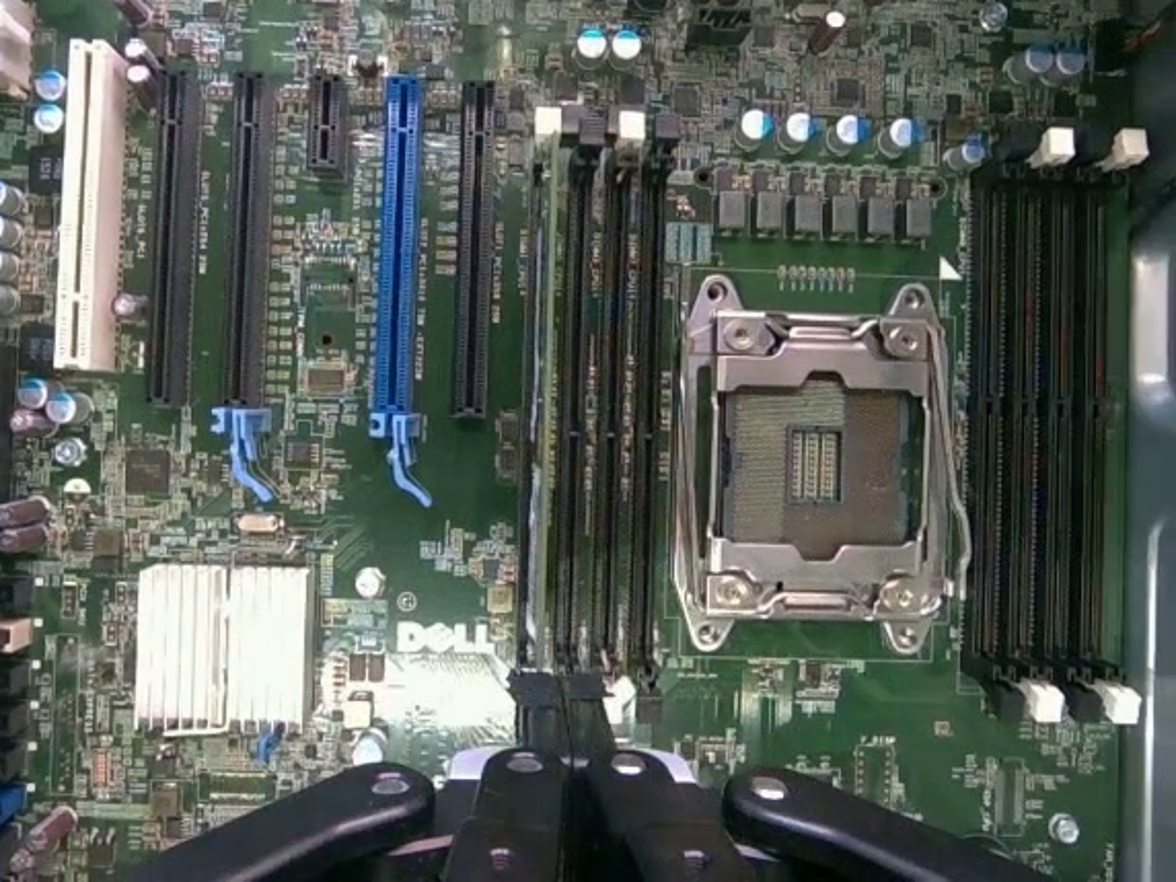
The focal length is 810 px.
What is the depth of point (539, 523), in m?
0.222
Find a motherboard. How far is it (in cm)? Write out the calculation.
Position in the image: (617, 297)
Edge pixels: (21, 384), (1121, 389)
Apparent span = √((1121 − 21)² + (389 − 384)²) = 1100 px
Actual span ≈ 30.5 cm
Depth = focal length × actual span / apparent span = 810 × 30.5 / 1100 = 22.5 cm
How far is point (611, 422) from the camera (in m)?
0.223
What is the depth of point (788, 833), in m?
0.087
